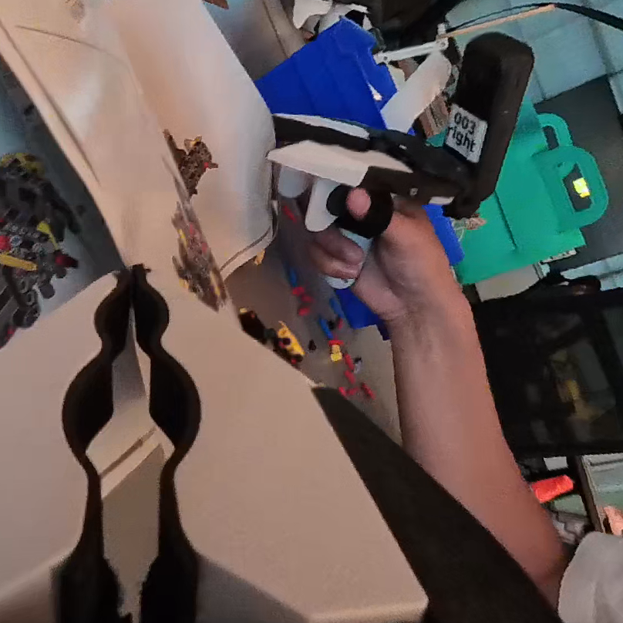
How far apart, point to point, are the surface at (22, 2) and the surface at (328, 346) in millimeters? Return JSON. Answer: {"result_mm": 461}
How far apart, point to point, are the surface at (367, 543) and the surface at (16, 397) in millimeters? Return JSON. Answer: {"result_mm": 52}
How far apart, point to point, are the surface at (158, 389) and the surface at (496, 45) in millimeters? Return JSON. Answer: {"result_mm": 414}
